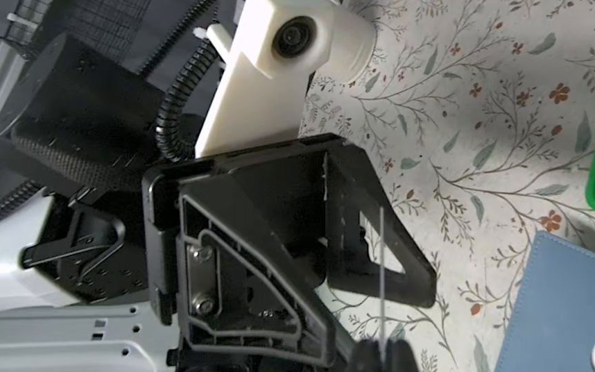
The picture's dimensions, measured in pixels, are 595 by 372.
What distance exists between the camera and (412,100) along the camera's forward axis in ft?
1.655

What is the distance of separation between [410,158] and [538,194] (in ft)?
0.531

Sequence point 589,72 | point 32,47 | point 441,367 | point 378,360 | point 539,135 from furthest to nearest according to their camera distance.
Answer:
point 32,47, point 441,367, point 539,135, point 589,72, point 378,360

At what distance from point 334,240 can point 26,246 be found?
0.659 ft

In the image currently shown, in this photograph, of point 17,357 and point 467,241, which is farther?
point 17,357

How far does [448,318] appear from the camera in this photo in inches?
15.59

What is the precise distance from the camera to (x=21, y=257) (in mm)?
327

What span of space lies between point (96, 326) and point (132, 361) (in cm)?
4.3

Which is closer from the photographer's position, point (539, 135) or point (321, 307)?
point (321, 307)

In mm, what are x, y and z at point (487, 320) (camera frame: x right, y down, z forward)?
(149, 97, 363)

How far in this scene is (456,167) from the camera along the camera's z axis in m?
0.423

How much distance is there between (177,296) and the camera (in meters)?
0.213

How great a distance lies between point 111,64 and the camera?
0.845ft

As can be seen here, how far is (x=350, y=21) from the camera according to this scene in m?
0.593

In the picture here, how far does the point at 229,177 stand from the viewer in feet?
0.652

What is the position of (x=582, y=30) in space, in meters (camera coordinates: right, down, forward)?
(0.230, -0.116, 0.330)

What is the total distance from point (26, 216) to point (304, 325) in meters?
0.248

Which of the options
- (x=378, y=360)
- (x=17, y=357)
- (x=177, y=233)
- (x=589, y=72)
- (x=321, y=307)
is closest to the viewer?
(x=378, y=360)

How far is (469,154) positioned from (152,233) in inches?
11.74

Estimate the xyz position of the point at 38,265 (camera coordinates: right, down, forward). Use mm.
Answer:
(-147, 39, 320)

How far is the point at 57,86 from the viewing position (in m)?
0.236

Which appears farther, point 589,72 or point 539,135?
point 539,135

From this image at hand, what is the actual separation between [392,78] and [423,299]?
0.409 m
